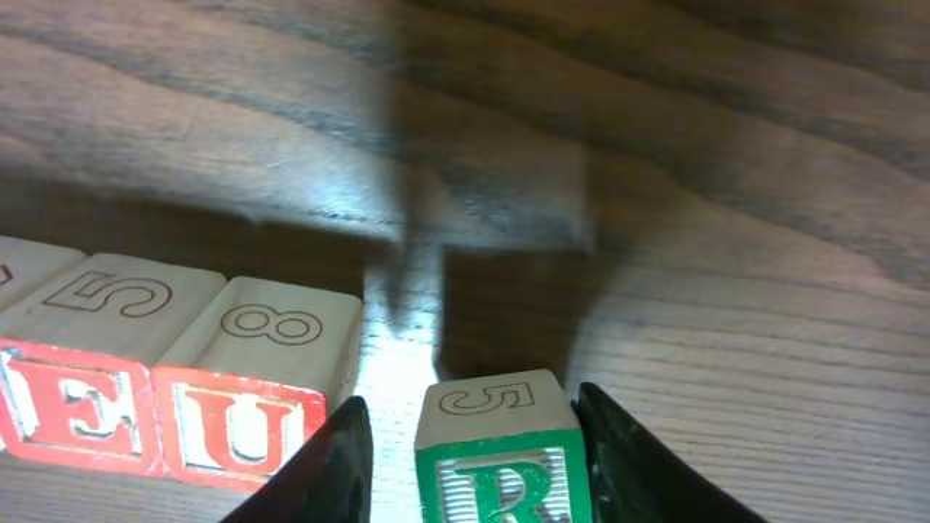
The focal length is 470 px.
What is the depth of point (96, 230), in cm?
10.1
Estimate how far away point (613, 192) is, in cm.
9.4
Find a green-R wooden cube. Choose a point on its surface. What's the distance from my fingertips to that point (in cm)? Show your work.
Where the fingertips would meet: at (459, 432), depth: about 9.5 cm
Green-R wooden cube: at (502, 471), depth: about 8.3 cm
Ahead = object depth - fingertip depth = 8.3 - 9.5 = -1.2 cm
Right of the fingertips: about 0.8 cm
Down from the fingertips: about 0.3 cm
Straight-line distance = sqrt(ahead^2 + right^2 + down^2) = sqrt((-1.2)^2 + 0.8^2 + 0.3^2) = 1.5 cm
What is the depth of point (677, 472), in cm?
6.1
